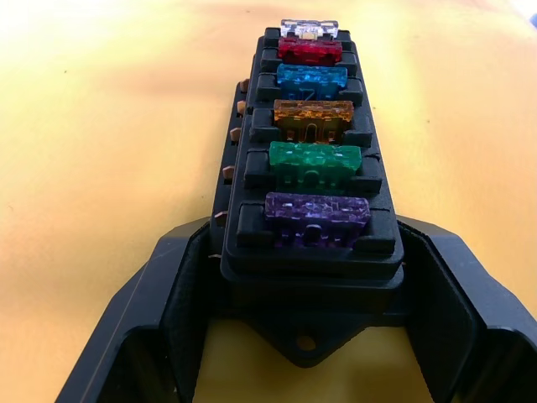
The real-world width of the green fuse at pixel <306, 167> is close to 1.1 centimeters.
In this image, the depth of the green fuse at pixel <306, 167> is roughly 7.5 centimeters.
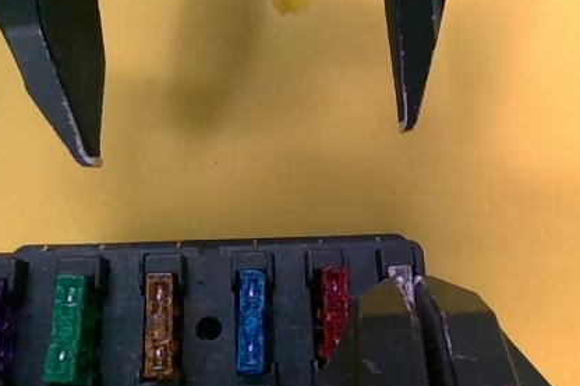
In this image, the depth of the red fuse at pixel <336, 282> is roughly 10.7 centimeters.
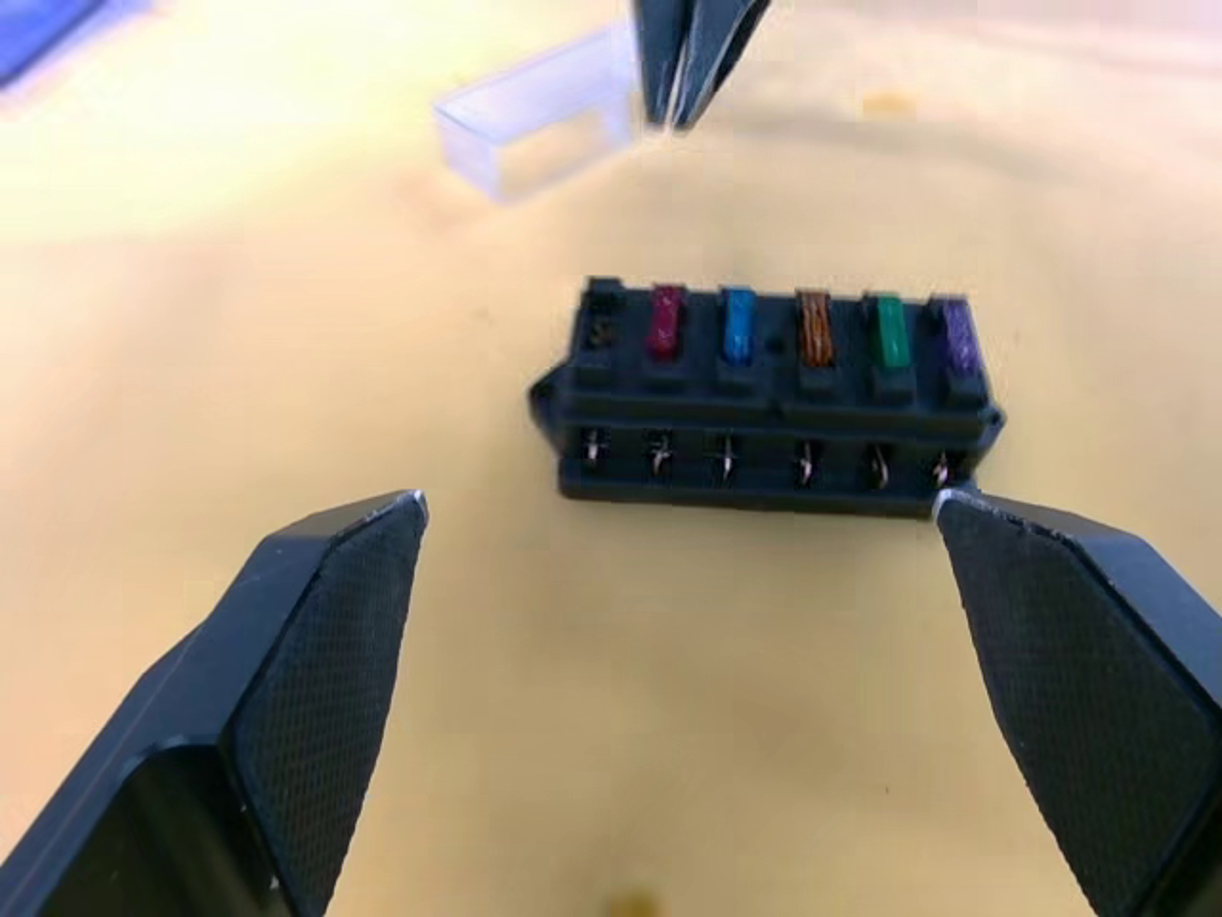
In this image, the depth of the ribbed black fuse box is roughly 15.7 centimeters.
